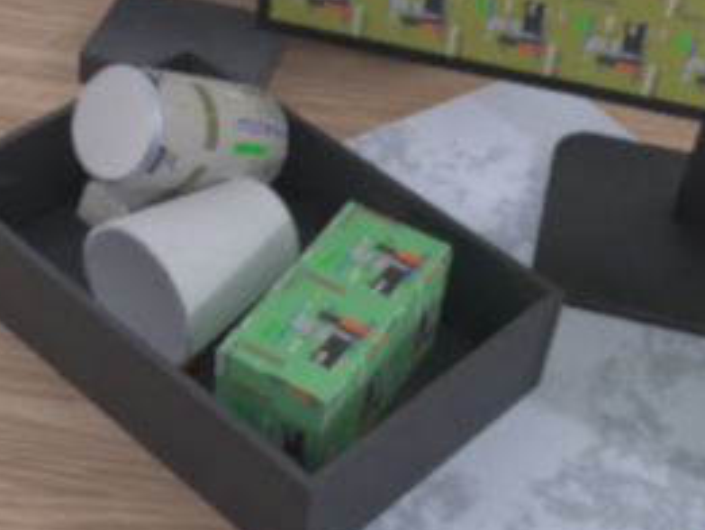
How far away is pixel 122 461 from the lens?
0.78 meters

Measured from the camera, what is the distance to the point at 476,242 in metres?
0.82

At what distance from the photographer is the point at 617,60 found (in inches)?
34.35

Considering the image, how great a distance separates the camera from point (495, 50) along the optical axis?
2.903 ft

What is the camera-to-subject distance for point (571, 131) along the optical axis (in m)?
1.03

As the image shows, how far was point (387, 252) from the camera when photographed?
79.9 cm
